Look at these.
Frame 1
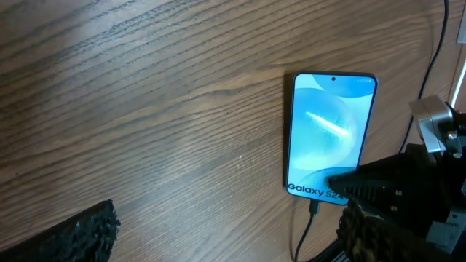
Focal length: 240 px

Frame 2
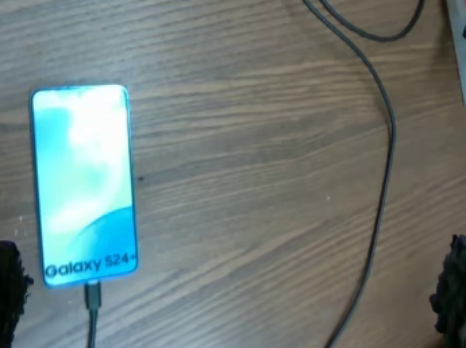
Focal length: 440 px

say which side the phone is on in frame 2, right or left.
left
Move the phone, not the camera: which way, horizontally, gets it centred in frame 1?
left
